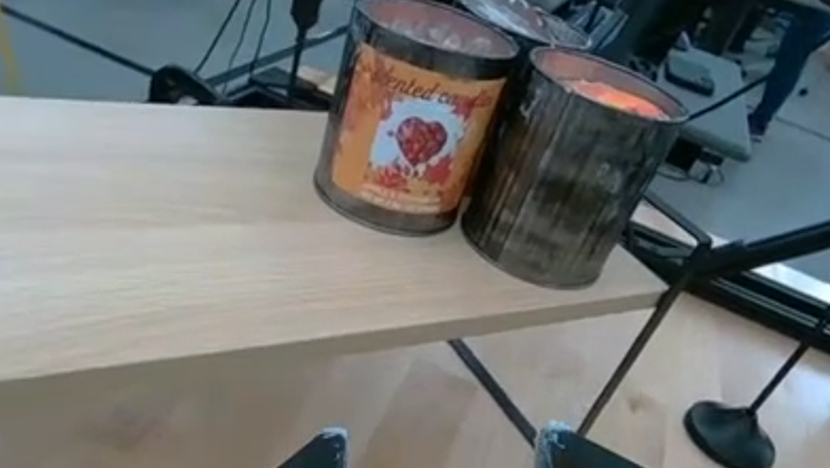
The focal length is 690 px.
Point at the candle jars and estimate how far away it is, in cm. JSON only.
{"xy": [507, 128], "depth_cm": 30.7}
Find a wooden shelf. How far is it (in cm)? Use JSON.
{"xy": [9, 223], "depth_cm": 25.6}
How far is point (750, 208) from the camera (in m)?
3.34
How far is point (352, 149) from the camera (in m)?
0.31
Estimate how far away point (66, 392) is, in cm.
21.3
